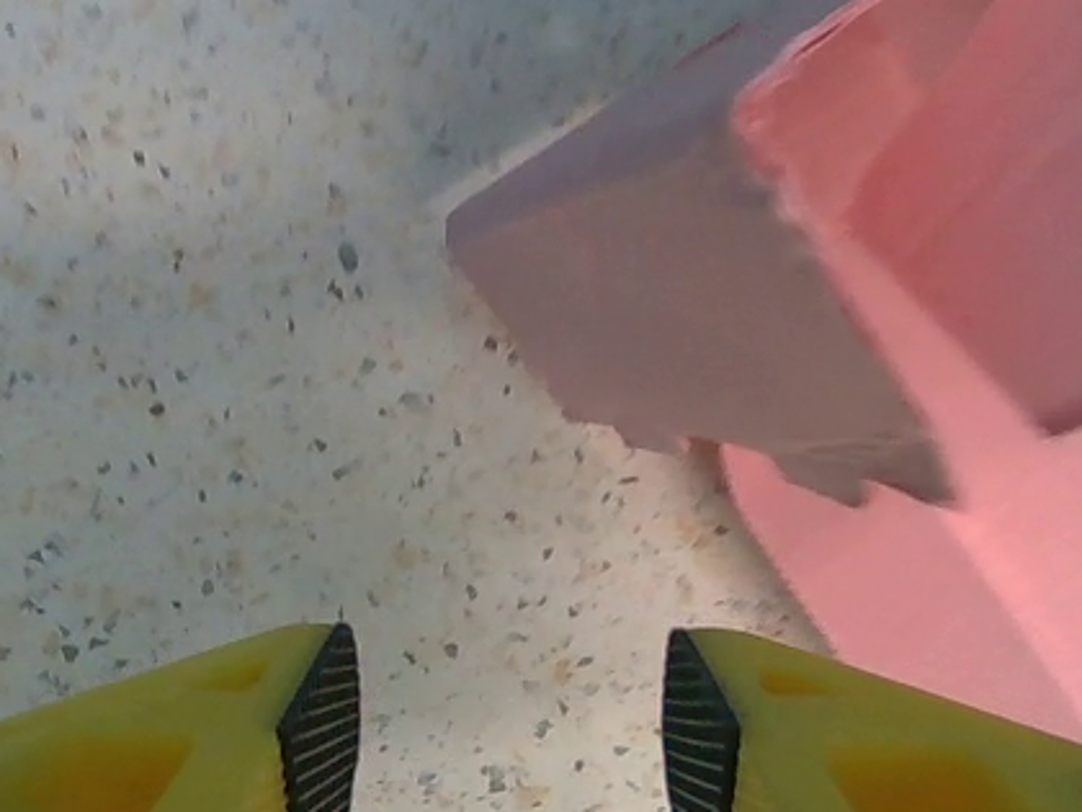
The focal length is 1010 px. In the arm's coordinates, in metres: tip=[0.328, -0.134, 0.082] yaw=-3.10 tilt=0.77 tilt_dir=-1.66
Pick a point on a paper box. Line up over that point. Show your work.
Paper box: pixel (1065, 210)
Spot straight below the gripper: (453, 651)
Offset right in the image: about 0.054 m
Offset up in the image: about 0.046 m
Image right, in the arm's axes = (cos(yaw), sin(yaw)) = (cos(-3.10), sin(-3.10)) = (-0.999, -0.042)
Image up, in the arm's axes = (-sin(yaw), cos(yaw)) = (0.042, -0.999)
Move = offset right * image right + offset up * image up = 0.054 * (-0.999, -0.042) + 0.046 * (0.042, -0.999) = (-0.052, -0.048) m
Target = tip + move = (0.328, -0.134) + (-0.052, -0.048) = (0.276, -0.182) m
Distance to move = sqrt((-0.052)^2 + (-0.048)^2) = 0.071 m
Lined up before moving (within 0.02 m)? 0.071 >= 0.02, so no
